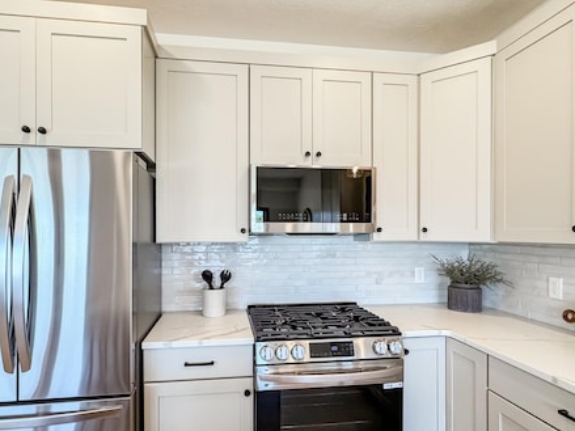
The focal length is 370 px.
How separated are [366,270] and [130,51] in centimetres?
197

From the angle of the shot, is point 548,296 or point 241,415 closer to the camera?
point 241,415

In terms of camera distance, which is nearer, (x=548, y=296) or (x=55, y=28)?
(x=55, y=28)

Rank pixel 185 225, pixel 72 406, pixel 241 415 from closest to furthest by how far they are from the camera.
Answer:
pixel 72 406 < pixel 241 415 < pixel 185 225

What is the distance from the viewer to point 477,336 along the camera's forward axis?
192cm

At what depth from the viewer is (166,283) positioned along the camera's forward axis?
7.90 ft

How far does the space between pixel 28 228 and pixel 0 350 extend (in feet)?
1.68

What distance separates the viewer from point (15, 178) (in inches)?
59.3

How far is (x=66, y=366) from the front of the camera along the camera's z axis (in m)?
1.51

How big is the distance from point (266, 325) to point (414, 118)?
1.59 m

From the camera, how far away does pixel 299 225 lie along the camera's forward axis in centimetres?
217

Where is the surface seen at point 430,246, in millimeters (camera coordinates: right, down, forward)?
(1037, 235, 2768)

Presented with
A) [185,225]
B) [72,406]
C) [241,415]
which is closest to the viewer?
[72,406]

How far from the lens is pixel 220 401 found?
5.95 feet

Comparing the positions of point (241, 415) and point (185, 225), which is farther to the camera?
point (185, 225)

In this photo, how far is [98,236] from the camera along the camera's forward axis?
1.57 metres

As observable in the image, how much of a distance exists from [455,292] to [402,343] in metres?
0.77

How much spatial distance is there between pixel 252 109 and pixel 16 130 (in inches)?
47.4

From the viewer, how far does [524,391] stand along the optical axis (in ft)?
5.01

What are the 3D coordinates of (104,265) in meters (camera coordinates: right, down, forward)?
(-0.80, 0.22, 1.57)

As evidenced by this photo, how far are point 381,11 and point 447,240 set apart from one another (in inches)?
55.4

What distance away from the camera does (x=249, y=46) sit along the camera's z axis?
255 centimetres

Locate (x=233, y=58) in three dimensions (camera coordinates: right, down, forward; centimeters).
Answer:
(-32, -92, 223)
